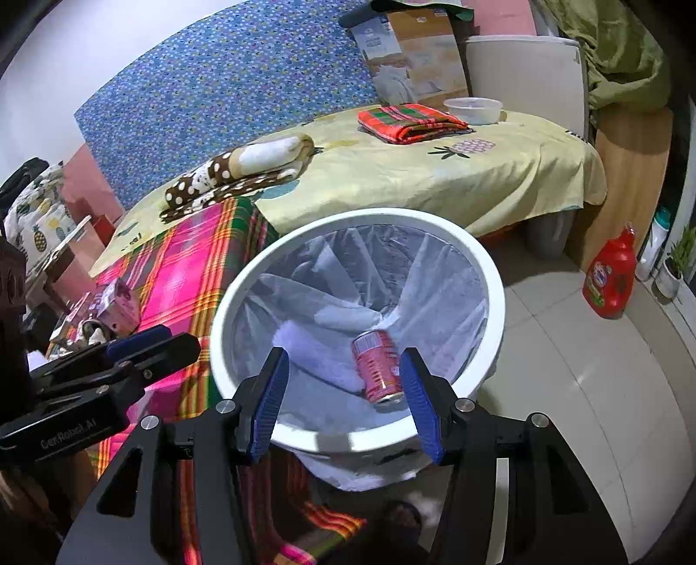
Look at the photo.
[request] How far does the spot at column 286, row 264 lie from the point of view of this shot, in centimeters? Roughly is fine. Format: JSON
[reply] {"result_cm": 29}
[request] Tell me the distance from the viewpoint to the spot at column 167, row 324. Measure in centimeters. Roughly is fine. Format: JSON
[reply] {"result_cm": 25}
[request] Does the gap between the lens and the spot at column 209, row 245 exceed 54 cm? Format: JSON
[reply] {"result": false}
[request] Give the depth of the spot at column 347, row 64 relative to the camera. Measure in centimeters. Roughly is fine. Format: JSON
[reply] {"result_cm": 100}
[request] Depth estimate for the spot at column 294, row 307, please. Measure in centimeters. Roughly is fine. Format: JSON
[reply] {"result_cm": 30}
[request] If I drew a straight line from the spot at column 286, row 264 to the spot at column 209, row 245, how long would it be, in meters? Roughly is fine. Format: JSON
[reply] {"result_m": 0.14}
